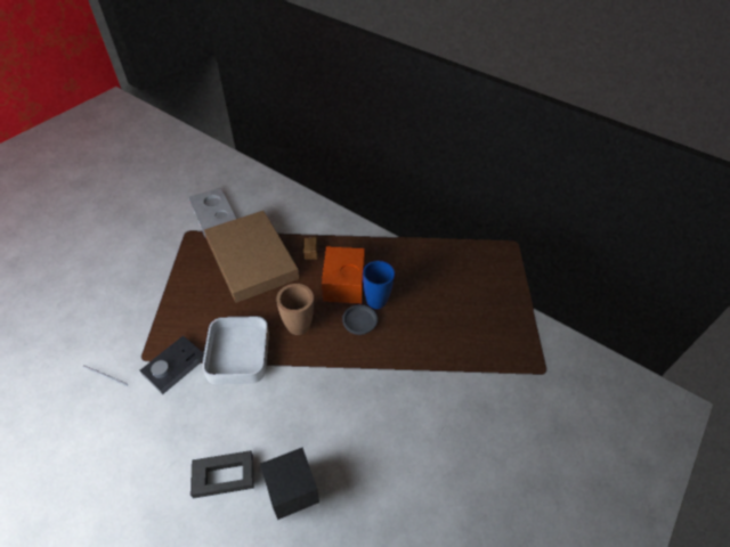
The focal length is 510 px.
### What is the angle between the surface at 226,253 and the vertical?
90 degrees.

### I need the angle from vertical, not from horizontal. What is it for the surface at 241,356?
90 degrees.

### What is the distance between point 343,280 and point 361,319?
7.3 centimetres.

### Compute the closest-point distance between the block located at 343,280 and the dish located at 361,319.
1.1 centimetres.

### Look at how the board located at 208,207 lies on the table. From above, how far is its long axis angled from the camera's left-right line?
63 degrees.

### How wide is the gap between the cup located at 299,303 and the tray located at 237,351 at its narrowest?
2.7 centimetres.

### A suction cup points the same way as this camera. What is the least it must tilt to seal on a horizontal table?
40 degrees.

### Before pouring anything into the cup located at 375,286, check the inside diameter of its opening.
4.8 centimetres.

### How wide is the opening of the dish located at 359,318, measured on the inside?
5.3 centimetres.

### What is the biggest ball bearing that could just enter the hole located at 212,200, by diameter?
3.5 centimetres.

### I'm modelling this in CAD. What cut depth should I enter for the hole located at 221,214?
0.4 centimetres.

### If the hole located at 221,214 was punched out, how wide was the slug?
2.5 centimetres.

